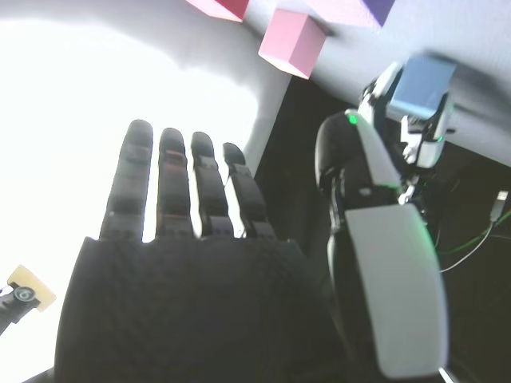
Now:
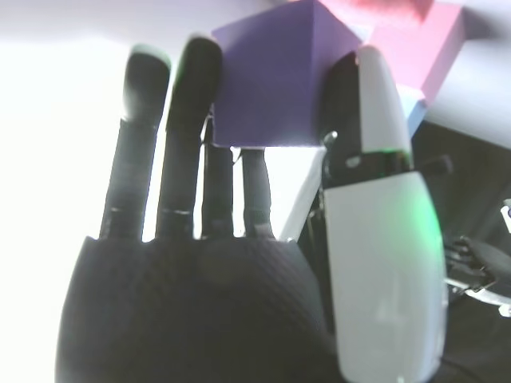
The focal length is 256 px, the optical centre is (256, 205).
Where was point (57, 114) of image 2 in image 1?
[60, 65]
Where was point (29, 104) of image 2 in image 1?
[44, 57]
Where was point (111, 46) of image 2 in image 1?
[95, 26]
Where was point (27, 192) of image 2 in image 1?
[38, 114]
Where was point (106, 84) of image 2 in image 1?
[91, 49]
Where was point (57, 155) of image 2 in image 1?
[58, 92]
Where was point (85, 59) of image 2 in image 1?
[79, 33]
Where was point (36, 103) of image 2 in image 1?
[48, 57]
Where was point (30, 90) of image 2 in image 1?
[45, 48]
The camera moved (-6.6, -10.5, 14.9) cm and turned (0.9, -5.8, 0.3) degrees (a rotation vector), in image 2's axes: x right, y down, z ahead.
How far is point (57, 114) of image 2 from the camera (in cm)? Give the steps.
Same point in image 1: (60, 65)
Lens distortion: too large to triangulate
Estimated depth ≈ 19.7 cm
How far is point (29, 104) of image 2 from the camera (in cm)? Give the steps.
Same point in image 1: (44, 57)
Lens distortion: too large to triangulate
Estimated depth ≈ 18.3 cm
